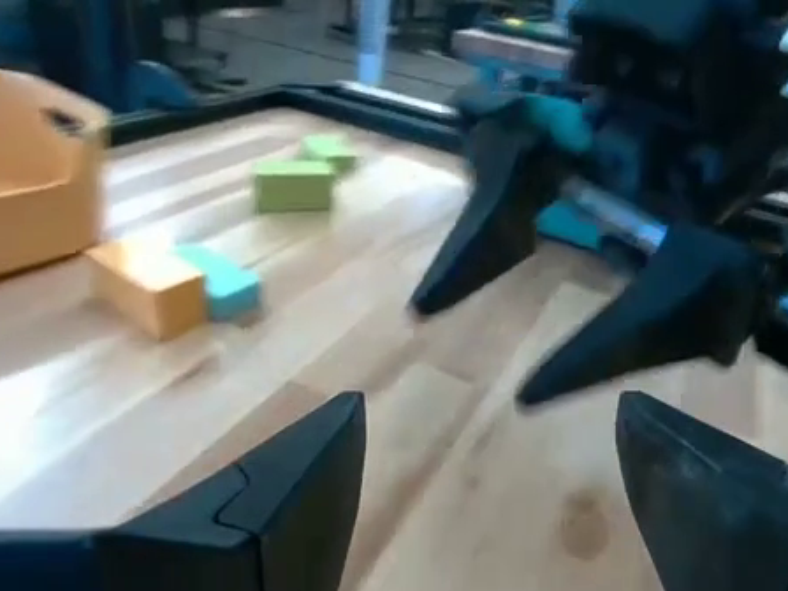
fingertips → the teal block at pixel x=233, y=282: 25.0 centimetres
TCP to the orange-yellow block at pixel x=150, y=284 along tool axis: 17.4 centimetres
the orange-yellow block at pixel x=150, y=284 left-right offset: left: 15.7 centimetres
